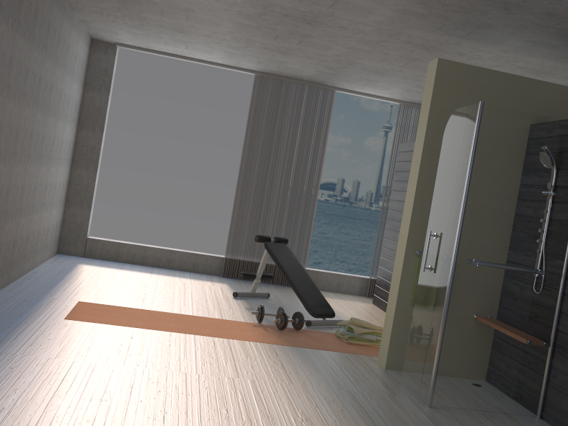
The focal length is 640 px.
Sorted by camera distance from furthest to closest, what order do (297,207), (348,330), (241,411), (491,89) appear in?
(297,207)
(348,330)
(491,89)
(241,411)

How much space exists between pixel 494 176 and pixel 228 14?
9.58ft

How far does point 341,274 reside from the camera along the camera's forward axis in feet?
29.1

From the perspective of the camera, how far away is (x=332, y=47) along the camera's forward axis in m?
6.35

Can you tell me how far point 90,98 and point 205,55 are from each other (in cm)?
158

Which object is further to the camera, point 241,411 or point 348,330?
point 348,330

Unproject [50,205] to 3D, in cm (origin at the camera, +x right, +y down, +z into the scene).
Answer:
(-262, -9, 728)

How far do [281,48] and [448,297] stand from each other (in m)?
3.65

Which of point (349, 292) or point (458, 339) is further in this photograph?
point (349, 292)

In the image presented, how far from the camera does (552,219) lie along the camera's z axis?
4.32 metres

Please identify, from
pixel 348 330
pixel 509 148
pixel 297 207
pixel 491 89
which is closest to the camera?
pixel 509 148

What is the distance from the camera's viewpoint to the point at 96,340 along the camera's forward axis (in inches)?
182

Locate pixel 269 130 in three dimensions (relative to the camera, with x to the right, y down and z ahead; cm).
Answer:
(-19, -110, 852)

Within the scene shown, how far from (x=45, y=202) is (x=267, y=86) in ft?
10.5

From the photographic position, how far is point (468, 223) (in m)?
4.22

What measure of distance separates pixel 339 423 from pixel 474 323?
1225mm

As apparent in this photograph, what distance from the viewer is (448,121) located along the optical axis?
4.67 m

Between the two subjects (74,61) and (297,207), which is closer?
(74,61)

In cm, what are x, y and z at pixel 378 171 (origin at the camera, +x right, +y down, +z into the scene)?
(564, -250, 3807)

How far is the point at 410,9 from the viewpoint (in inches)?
186

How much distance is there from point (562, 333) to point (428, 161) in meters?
1.62

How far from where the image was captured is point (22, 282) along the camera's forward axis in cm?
621

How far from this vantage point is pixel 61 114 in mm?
7087
